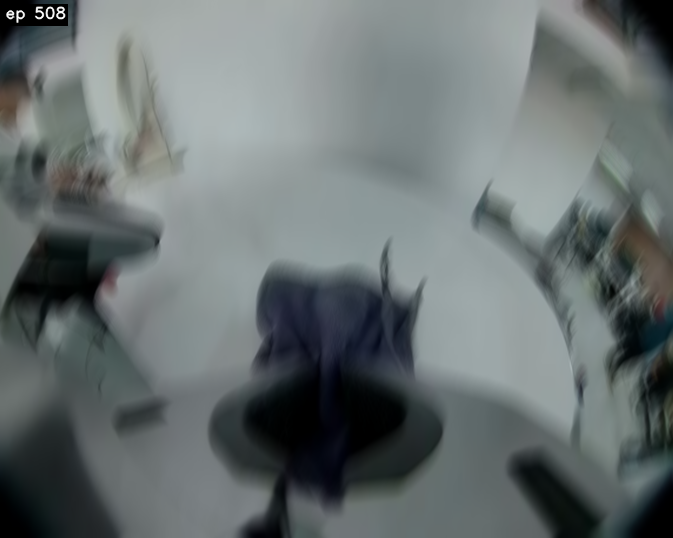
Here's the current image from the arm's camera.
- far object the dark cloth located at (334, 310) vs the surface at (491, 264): The surface at (491, 264).
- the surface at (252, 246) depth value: 19.0 cm.
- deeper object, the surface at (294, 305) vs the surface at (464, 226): The surface at (464, 226).
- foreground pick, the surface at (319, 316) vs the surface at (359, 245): The surface at (319, 316).
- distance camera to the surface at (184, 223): 21.7 cm.
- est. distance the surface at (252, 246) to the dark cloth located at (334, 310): 13.2 cm.
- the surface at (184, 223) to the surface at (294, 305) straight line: 24.4 cm.
